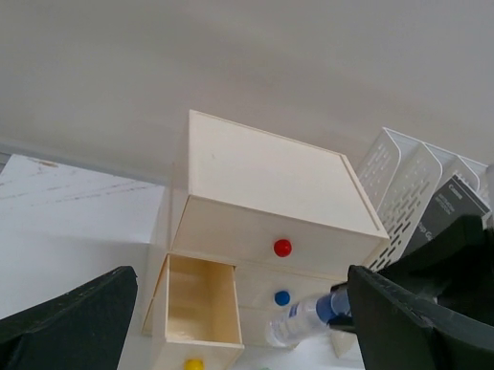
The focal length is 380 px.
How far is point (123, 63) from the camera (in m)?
0.59
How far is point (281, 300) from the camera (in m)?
0.46
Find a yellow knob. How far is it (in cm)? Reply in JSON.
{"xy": [194, 366], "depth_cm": 34.9}
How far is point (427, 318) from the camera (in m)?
0.09
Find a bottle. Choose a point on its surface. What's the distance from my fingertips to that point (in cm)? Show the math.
Where the fingertips would meet: at (238, 273), depth: about 14.9 cm
Bottle: at (306, 317), depth: about 29.8 cm
Ahead = object depth - fingertip depth = 29.8 - 14.9 = 14.9 cm
Right of the fingertips: about 4.8 cm
Down from the fingertips: about 5.2 cm
Straight-line distance = sqrt(ahead^2 + right^2 + down^2) = sqrt(14.9^2 + 4.8^2 + 5.2^2) = 16.5 cm
